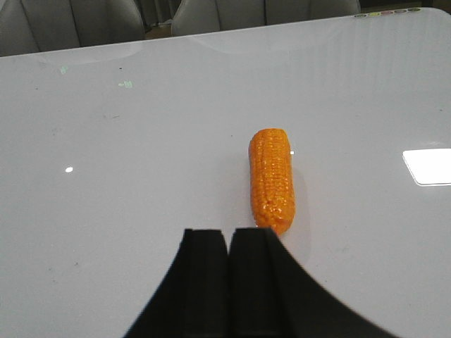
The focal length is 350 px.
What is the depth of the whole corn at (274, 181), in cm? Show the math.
True size: about 3.8 cm
Edges: (250, 182), (292, 181)
Size in the image = sqrt((292 - 250)^2 + (182 - 181)^2) = 42 px
Distance = focal length * true size / size in the image = 350 * 3.8 / 42 = 31.7 cm
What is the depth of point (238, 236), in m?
0.11
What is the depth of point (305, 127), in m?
0.44
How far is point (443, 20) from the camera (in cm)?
67.8
